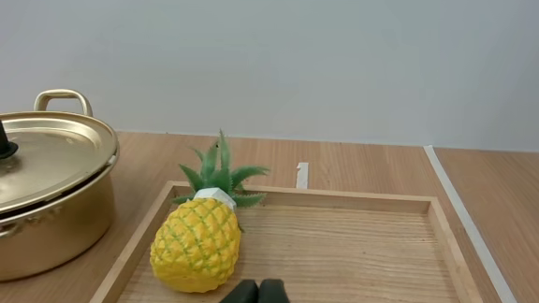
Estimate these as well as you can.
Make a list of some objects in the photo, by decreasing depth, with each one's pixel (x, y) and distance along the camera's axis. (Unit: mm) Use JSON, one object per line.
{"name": "gold metal pot", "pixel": [57, 201], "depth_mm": 248}
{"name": "yellow toy pineapple", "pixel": [196, 247], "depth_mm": 234}

